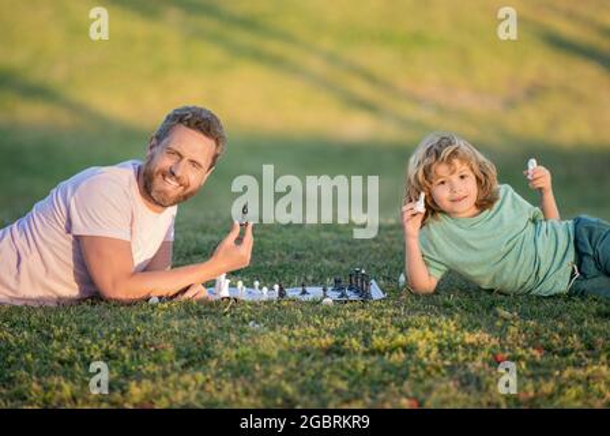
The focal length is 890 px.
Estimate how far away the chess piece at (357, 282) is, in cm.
711.3
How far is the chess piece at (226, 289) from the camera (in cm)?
675.0
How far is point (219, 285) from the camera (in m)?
6.801
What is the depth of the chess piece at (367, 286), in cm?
695.3
